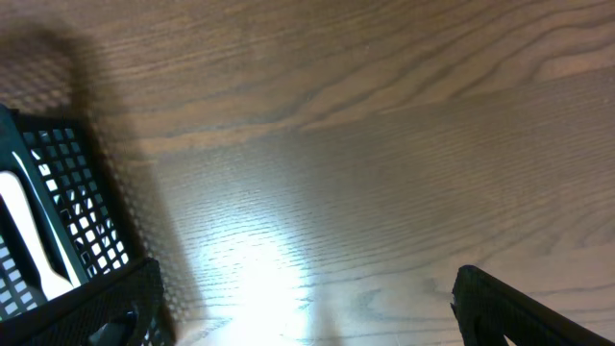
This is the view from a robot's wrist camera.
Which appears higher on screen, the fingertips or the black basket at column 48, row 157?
the black basket at column 48, row 157

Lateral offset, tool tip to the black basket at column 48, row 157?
left 19.6 centimetres

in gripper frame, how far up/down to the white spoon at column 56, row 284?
down 16.0 centimetres

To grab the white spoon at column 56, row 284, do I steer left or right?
left

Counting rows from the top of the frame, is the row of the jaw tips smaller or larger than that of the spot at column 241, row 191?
larger

